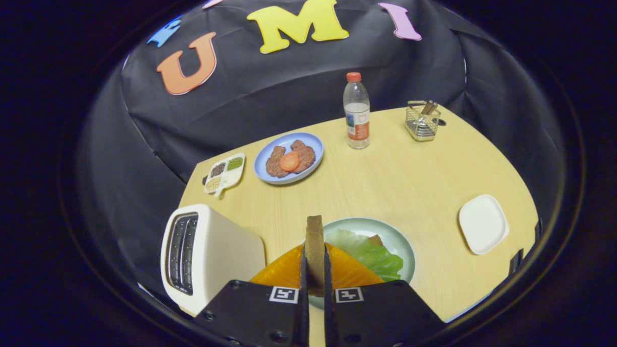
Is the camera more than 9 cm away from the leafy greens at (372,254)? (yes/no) Yes.
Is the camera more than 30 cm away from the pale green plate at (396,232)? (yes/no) No.
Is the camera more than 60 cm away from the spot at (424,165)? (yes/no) No.
